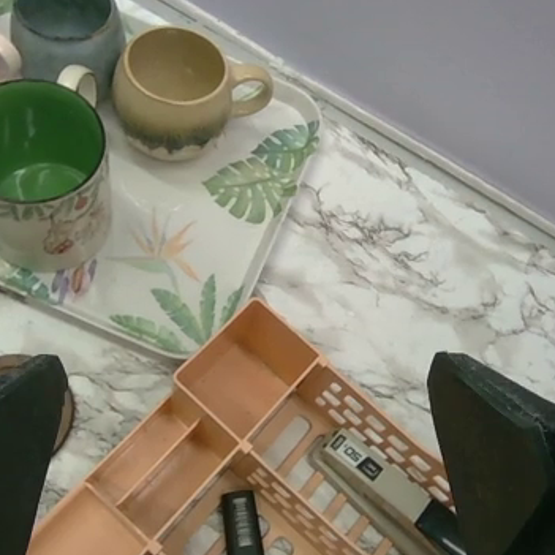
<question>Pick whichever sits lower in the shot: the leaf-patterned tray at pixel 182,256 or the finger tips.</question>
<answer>the finger tips</answer>
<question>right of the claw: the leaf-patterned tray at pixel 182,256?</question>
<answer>no</answer>
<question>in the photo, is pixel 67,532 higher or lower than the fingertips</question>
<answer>lower</answer>
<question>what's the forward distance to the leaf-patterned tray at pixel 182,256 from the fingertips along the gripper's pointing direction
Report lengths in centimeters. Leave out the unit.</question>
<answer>28</answer>
